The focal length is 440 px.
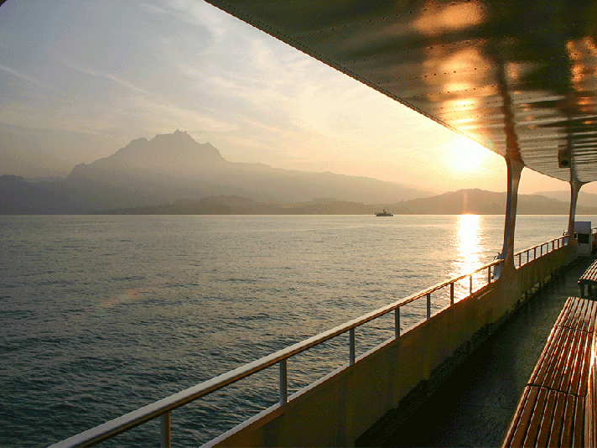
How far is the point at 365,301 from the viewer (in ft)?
98.0

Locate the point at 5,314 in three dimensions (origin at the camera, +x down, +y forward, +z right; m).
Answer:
(6.32, 31.15, -20.52)

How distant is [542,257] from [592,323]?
24.2ft

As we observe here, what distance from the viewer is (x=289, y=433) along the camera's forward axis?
3.13 metres

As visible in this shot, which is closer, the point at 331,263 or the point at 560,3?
the point at 560,3

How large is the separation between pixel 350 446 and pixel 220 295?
3127cm

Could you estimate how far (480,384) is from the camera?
5.77 m

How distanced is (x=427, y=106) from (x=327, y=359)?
14.0 metres

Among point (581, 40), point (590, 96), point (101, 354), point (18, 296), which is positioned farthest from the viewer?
point (18, 296)

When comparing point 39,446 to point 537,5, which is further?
point 39,446

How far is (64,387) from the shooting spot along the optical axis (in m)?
17.2

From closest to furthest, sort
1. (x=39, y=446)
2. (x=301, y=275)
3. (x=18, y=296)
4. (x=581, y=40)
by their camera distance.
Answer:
(x=581, y=40)
(x=39, y=446)
(x=18, y=296)
(x=301, y=275)

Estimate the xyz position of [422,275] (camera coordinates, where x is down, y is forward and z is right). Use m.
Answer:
(5.11, 42.89, 12.23)

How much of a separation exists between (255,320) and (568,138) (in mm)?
20473

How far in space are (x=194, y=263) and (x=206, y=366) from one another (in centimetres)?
4132

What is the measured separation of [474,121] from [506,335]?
426 cm

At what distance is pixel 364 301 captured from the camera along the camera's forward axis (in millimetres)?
29879

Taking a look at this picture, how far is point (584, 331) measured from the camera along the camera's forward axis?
5614 mm

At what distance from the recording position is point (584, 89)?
14.6ft

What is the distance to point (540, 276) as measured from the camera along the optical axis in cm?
1236

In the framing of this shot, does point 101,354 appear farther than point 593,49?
Yes

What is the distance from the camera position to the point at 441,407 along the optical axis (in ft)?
16.9

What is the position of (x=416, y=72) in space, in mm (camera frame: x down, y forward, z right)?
(-1397, 4009, 1089)
